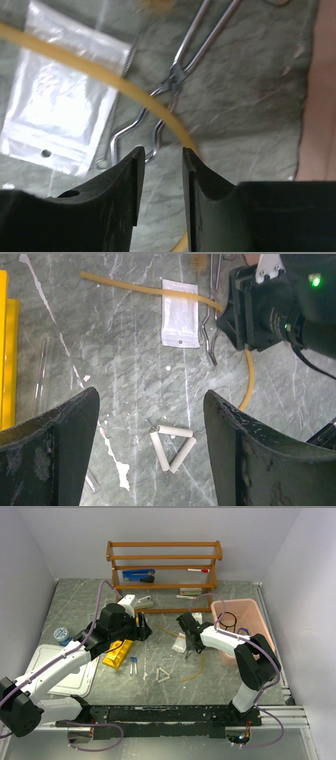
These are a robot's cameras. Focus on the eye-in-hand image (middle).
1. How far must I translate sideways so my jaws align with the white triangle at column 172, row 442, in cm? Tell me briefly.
Just about 2.0 cm to the right.
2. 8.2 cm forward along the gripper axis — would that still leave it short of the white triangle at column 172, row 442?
No
